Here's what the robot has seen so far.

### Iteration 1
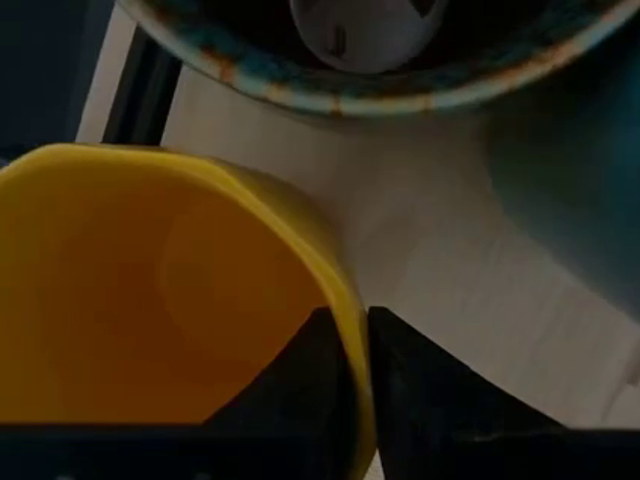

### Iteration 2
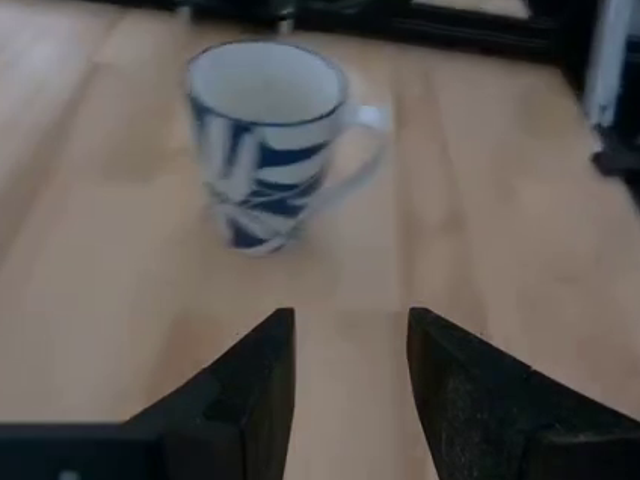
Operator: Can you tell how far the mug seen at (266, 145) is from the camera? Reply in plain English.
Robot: By my estimate, the mug seen at (266, 145) is 24.4 centimeters from the camera.
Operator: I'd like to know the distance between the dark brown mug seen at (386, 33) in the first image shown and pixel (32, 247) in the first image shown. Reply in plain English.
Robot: As the crow flies, the dark brown mug seen at (386, 33) in the first image shown to pixel (32, 247) in the first image shown is 13.1 centimeters.
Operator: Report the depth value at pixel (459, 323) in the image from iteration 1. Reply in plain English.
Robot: The camera is separated from pixel (459, 323) in the image from iteration 1 by 18.9 centimeters.
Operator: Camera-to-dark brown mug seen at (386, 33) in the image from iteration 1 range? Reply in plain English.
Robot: Seen from the camera, the dark brown mug seen at (386, 33) in the image from iteration 1 lies at a depth of 17.2 centimeters.
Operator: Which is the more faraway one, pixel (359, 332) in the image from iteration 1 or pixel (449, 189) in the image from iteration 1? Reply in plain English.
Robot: Between pixel (359, 332) in the image from iteration 1 and pixel (449, 189) in the image from iteration 1, the one lying at greater depth is pixel (449, 189) in the image from iteration 1.
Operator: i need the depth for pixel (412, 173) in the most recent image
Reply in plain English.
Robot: The camera sees pixel (412, 173) in the most recent image at a depth of 39.7 centimeters.
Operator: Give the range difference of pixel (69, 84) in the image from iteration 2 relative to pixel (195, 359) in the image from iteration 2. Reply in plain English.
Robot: Pixel (69, 84) in the image from iteration 2 is more remote from the camera than pixel (195, 359) in the image from iteration 2 by 15.1 centimeters.
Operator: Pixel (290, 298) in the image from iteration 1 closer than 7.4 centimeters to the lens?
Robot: no
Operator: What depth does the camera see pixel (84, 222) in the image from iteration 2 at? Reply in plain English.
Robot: Pixel (84, 222) in the image from iteration 2 lies at roughly 31.8 centimeters from the camera.
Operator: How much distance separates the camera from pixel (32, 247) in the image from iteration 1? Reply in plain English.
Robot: The depth of pixel (32, 247) in the image from iteration 1 is 12.4 centimeters.
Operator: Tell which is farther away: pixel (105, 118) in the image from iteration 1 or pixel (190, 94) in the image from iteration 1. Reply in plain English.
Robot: Of pixel (105, 118) in the image from iteration 1 and pixel (190, 94) in the image from iteration 1, the one with the larger depth is pixel (105, 118) in the image from iteration 1.
